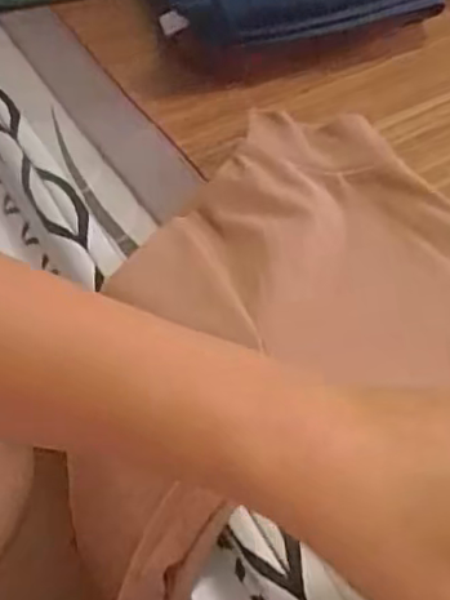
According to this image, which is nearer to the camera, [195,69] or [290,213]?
[290,213]

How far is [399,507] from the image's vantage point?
0.754ft

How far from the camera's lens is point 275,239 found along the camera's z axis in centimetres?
46.5

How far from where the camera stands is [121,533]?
1.449ft

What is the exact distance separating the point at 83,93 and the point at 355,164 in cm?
21.9

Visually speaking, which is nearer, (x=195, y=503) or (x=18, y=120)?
(x=195, y=503)

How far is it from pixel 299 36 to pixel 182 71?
0.304 ft

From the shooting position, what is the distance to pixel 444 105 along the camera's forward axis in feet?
1.919

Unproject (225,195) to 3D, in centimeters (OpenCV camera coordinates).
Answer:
(0.0, -6.4, 48.5)

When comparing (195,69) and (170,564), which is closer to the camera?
(170,564)

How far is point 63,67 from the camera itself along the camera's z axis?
60.2 cm

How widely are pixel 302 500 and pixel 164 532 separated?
0.601 feet

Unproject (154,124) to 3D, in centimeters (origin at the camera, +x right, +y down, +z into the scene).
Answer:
(-5.0, -12.5, 55.9)

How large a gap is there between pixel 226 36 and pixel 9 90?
0.167m

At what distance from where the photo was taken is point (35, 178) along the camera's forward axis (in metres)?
0.519

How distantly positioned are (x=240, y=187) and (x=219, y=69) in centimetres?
15.9

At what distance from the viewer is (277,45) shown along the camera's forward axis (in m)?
0.596

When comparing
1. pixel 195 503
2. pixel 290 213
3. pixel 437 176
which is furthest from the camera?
pixel 437 176

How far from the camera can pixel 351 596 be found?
14.14 inches

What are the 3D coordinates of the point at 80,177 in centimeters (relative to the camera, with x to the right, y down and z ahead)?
(-9.7, -8.2, 52.9)

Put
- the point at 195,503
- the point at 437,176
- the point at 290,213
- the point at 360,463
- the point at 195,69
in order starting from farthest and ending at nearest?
the point at 195,69, the point at 437,176, the point at 290,213, the point at 195,503, the point at 360,463

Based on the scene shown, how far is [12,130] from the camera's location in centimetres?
55.1

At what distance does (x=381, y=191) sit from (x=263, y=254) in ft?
0.300
